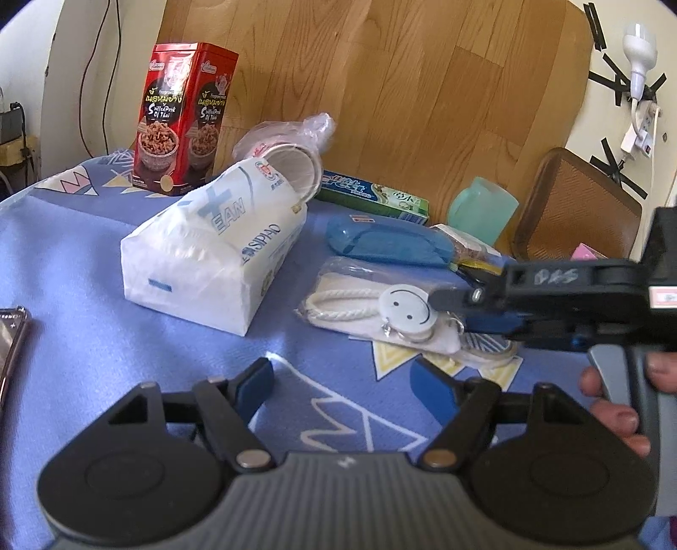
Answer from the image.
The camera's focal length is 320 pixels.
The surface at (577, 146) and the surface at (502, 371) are 539 mm apart.
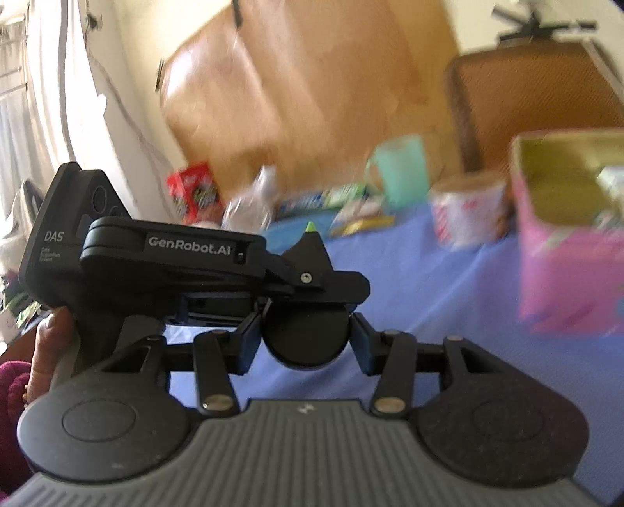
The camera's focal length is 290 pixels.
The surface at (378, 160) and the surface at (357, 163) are 133 mm apart.
